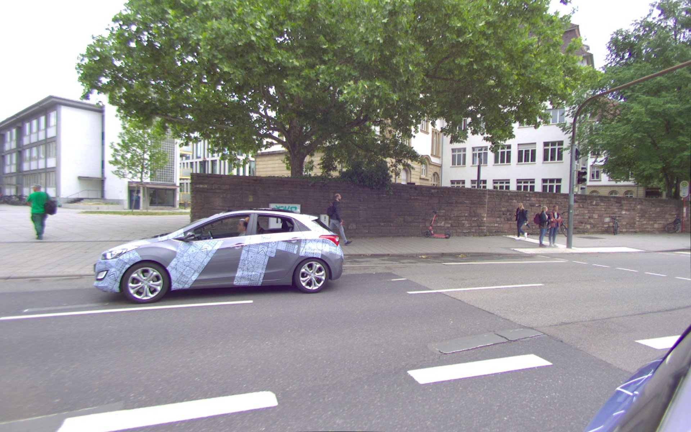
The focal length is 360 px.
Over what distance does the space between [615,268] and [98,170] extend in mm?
48168

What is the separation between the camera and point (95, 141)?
41230 mm

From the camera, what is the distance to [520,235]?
1687 centimetres

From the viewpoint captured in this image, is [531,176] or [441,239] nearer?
[441,239]

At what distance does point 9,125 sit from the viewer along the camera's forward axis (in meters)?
50.9

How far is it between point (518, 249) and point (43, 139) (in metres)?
50.3

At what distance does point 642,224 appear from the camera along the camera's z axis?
2319cm

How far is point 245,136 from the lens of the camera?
755 inches

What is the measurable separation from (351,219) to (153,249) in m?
10.1

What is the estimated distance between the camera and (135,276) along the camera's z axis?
5484 mm

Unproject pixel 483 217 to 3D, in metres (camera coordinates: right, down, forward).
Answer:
(7.03, 0.26, 17.64)

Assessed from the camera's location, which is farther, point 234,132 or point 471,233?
point 234,132

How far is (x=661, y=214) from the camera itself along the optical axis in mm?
24038

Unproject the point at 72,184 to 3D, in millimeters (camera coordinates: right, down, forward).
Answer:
(-29723, -2895, 39569)

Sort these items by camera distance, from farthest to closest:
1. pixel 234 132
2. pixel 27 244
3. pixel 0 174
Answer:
1. pixel 0 174
2. pixel 234 132
3. pixel 27 244

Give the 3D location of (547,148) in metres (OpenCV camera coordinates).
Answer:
(22.24, -6.51, 38.38)

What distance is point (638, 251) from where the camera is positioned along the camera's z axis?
14.2 meters

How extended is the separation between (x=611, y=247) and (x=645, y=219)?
467 inches

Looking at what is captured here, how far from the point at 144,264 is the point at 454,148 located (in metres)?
42.9

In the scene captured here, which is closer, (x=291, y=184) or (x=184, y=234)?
(x=184, y=234)

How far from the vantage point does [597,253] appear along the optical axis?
12.9 metres

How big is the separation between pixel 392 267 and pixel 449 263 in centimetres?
189

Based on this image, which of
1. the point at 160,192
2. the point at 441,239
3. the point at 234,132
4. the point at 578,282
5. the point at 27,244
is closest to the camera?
the point at 578,282
